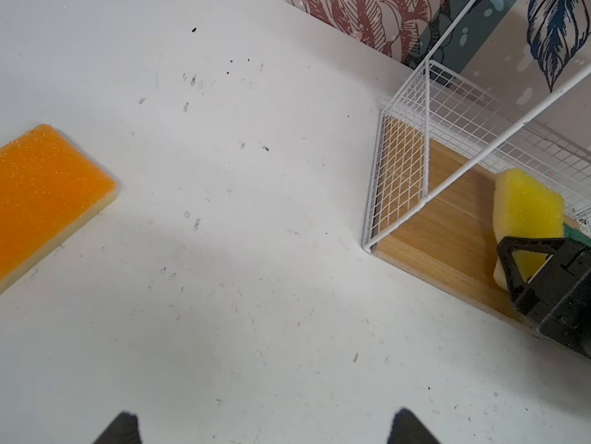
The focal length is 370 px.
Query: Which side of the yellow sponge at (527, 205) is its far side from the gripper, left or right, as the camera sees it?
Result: right
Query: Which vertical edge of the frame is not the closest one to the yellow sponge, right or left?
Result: left
